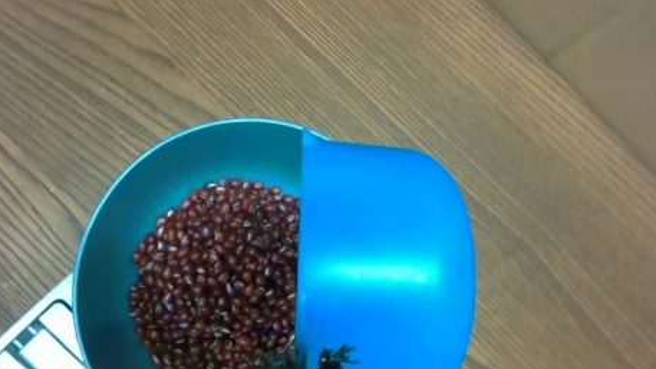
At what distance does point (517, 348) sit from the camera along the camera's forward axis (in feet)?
1.187

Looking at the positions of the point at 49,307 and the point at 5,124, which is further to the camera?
the point at 5,124

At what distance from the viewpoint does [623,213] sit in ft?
1.381

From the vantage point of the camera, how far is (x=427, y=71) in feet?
1.312

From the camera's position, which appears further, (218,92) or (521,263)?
(521,263)

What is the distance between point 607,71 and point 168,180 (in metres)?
0.373

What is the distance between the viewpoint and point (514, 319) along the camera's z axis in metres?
0.367

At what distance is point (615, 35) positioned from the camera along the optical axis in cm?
38.4

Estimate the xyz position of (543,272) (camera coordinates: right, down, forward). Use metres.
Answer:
(0.177, 0.072, 0.384)

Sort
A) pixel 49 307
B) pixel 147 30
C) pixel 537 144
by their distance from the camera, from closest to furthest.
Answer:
pixel 49 307, pixel 147 30, pixel 537 144

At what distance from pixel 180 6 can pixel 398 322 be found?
12.85 inches

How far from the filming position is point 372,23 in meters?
0.397

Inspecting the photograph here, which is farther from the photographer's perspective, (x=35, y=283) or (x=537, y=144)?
(x=537, y=144)

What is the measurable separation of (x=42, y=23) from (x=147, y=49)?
0.071 meters

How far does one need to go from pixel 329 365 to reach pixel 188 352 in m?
0.189

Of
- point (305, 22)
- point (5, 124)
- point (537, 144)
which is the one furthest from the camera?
point (537, 144)

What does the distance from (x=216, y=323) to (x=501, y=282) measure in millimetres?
233

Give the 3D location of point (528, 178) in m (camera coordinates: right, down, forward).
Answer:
(0.171, -0.004, 0.402)

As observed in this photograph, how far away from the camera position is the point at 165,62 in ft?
1.117

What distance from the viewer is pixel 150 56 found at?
1.109 feet

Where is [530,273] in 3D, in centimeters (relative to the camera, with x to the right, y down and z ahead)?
(16.5, 7.3, 38.0)

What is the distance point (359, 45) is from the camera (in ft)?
1.273

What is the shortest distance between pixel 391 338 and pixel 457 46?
36.1cm
